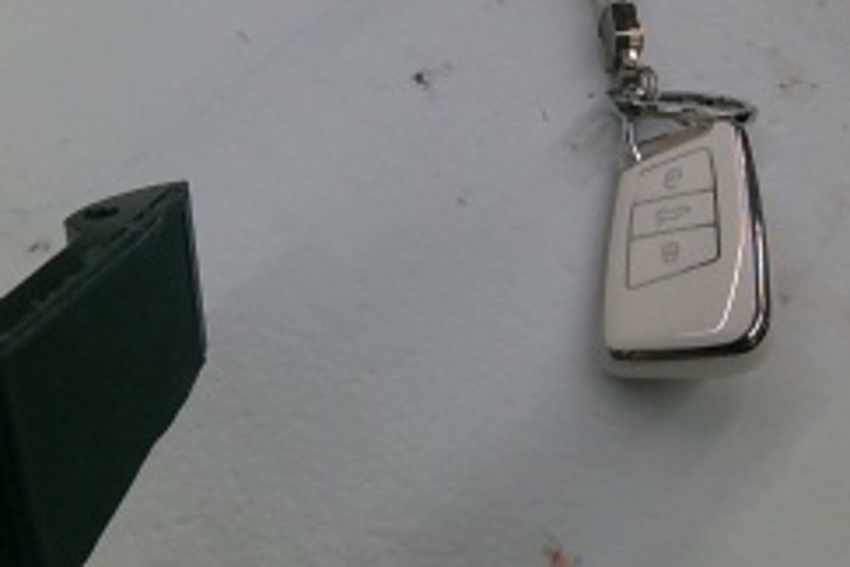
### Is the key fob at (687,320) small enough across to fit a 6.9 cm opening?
yes

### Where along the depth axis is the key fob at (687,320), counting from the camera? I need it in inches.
~6.8 in

